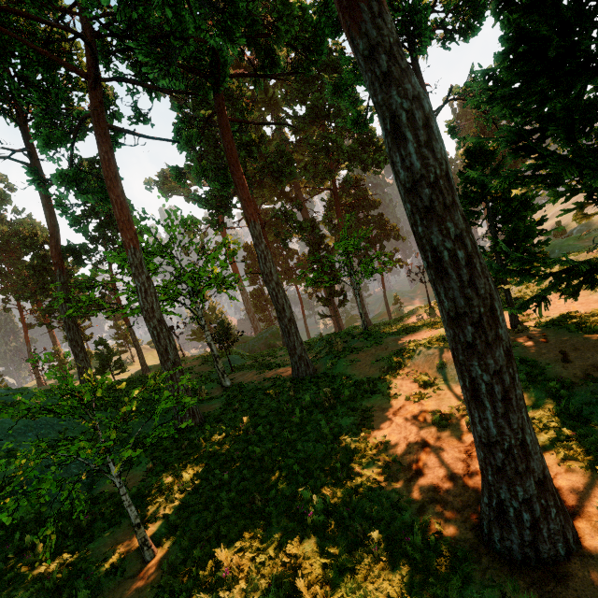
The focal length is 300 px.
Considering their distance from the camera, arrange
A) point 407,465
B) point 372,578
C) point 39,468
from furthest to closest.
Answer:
1. point 39,468
2. point 407,465
3. point 372,578

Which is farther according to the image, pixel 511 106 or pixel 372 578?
pixel 511 106

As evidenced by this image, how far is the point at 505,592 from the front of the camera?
4512 mm

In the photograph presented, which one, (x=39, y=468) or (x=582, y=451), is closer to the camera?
(x=582, y=451)

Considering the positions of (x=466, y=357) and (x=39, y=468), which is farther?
(x=39, y=468)

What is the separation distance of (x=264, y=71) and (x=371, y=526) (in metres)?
23.6

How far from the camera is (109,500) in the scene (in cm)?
1032

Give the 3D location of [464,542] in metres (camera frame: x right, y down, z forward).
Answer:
(3.04, 4.46, 5.48)

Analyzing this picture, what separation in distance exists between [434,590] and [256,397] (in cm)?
1188

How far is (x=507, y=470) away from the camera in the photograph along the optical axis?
4727mm

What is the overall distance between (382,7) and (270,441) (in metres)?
12.2

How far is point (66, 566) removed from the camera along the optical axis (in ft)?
24.5

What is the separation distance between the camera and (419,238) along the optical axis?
15.4 feet

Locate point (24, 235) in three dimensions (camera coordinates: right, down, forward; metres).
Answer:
(-33.62, -7.73, 36.66)

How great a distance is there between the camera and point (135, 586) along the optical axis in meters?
6.80

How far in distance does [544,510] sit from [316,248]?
35.4 m

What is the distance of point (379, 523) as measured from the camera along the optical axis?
6.41m

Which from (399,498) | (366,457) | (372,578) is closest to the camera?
(372,578)

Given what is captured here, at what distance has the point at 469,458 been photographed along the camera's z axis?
7242 millimetres

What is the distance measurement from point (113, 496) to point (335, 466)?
26.6ft

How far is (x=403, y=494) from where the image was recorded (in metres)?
6.97

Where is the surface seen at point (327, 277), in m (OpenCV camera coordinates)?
(1.87, -1.38, 19.62)

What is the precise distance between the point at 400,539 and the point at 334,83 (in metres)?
22.6
